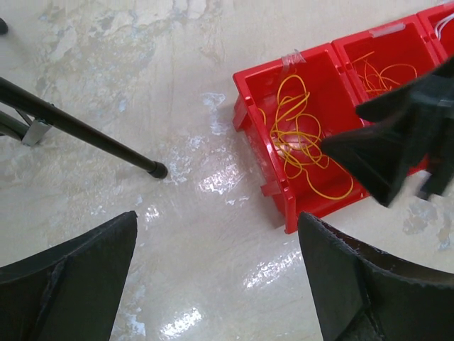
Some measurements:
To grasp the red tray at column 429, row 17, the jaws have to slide right.
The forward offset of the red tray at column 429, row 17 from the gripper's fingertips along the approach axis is 27cm.
